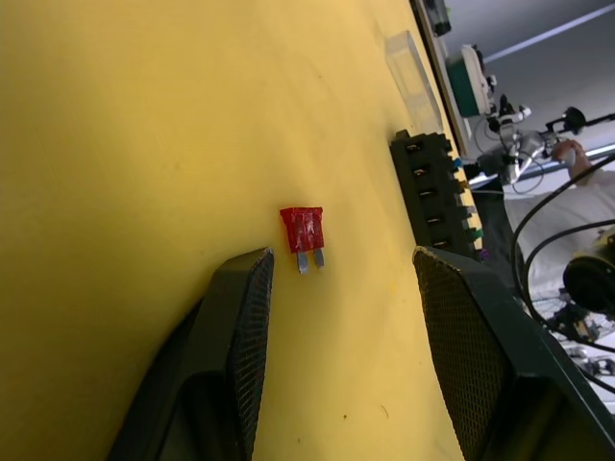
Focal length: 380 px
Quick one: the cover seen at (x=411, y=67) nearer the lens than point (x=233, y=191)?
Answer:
no
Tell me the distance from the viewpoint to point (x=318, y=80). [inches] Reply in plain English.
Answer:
Looking through the camera, point (x=318, y=80) is about 6.5 in away.
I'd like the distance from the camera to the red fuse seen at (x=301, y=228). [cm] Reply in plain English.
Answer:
From the lens, the red fuse seen at (x=301, y=228) is about 11.5 cm away.
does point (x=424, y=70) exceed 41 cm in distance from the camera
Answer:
no
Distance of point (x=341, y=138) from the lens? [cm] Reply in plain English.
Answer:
Looking through the camera, point (x=341, y=138) is about 17.2 cm away.
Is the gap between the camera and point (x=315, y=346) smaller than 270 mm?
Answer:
yes
